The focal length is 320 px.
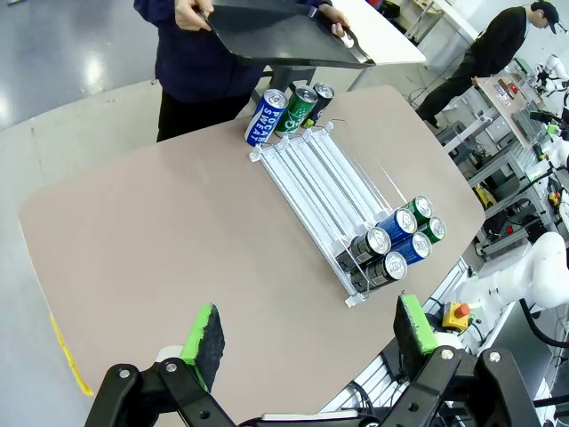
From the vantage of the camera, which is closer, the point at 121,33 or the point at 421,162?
the point at 421,162

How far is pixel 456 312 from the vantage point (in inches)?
32.56

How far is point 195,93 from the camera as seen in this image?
31.50 inches

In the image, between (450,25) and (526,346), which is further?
(450,25)

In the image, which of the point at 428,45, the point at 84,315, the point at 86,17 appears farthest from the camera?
the point at 428,45

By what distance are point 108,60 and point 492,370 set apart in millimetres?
2249

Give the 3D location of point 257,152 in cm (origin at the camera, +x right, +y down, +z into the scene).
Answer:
(-5.5, -13.5, 66.8)

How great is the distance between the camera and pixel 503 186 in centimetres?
230.6

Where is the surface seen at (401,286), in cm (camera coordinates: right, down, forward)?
(27.0, 15.8, 69.6)

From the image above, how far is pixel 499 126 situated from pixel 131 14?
3933 mm

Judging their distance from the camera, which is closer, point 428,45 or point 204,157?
point 204,157

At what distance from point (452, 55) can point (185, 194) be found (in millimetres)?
4111

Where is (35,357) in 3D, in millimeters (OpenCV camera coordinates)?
(-1015, 572, 941)

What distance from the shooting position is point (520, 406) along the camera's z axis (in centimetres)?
6.5

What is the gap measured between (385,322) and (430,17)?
4.230 metres

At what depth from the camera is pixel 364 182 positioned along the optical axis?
30.56 inches

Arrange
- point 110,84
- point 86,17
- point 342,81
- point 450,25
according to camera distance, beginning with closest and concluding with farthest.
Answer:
point 110,84, point 86,17, point 342,81, point 450,25

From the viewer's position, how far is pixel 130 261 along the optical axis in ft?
1.622

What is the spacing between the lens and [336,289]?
0.625 metres

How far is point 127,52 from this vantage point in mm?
1762

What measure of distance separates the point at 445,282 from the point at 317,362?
2.063 ft

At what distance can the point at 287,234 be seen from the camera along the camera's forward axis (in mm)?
634

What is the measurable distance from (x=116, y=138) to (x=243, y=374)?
57.28 inches
